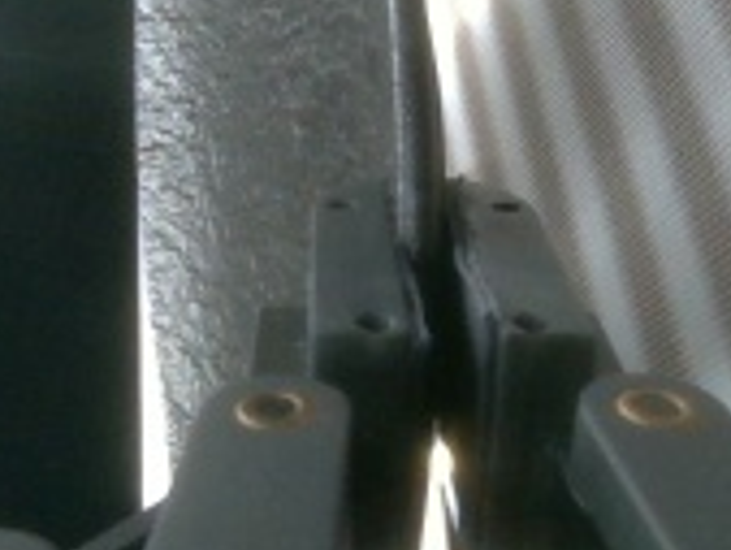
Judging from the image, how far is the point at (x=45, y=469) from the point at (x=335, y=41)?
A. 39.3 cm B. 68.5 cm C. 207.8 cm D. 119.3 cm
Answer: D
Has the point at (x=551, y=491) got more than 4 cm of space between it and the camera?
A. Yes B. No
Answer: A
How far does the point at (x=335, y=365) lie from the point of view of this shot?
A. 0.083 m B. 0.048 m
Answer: A
